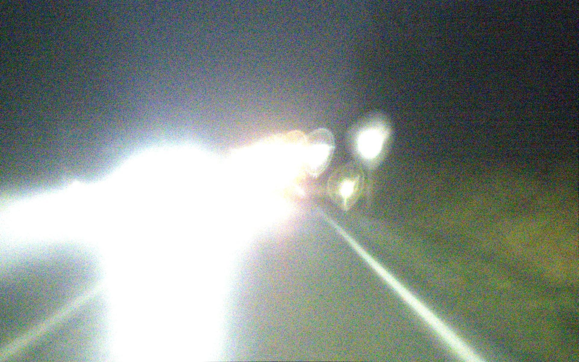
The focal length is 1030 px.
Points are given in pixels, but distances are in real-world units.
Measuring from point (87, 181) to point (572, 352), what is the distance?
28984mm

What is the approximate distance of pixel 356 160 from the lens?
36143 millimetres

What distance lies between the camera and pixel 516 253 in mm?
19419

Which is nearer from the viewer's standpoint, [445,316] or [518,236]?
[445,316]

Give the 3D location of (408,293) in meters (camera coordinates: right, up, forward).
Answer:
(1.45, -1.38, 12.44)

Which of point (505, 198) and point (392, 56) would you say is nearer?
point (505, 198)

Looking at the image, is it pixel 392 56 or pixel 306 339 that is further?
pixel 392 56

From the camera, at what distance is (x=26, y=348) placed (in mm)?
8651

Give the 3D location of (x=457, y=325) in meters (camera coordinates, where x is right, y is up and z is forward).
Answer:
(1.59, -1.38, 9.68)

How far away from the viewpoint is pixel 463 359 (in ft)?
27.8

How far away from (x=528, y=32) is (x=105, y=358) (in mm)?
33615

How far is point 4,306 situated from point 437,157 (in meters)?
26.2

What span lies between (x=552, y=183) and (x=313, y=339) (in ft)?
55.9

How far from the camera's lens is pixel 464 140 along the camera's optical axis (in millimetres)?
35645

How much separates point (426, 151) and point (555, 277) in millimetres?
20516

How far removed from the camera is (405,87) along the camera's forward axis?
1412 inches

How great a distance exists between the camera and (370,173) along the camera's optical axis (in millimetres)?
36197

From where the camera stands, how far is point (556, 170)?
2771cm

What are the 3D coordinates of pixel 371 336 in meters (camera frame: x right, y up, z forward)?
(0.75, -1.43, 9.32)

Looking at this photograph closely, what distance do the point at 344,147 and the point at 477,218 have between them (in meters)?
8.64

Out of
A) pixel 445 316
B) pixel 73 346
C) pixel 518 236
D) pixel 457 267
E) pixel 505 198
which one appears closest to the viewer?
pixel 73 346

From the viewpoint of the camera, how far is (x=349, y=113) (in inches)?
1424

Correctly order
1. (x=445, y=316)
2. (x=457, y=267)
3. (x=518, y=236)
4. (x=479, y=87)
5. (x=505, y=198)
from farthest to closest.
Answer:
(x=479, y=87)
(x=505, y=198)
(x=518, y=236)
(x=457, y=267)
(x=445, y=316)
